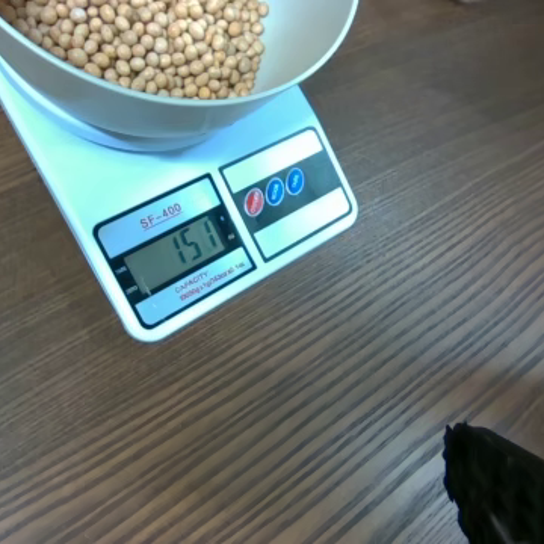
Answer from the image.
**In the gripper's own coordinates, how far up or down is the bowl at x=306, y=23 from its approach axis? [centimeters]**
7.7 centimeters up

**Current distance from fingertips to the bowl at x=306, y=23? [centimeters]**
approx. 20.3 centimeters

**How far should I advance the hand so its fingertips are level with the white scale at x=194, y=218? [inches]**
approx. 6.5 inches

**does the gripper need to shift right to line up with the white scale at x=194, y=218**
no

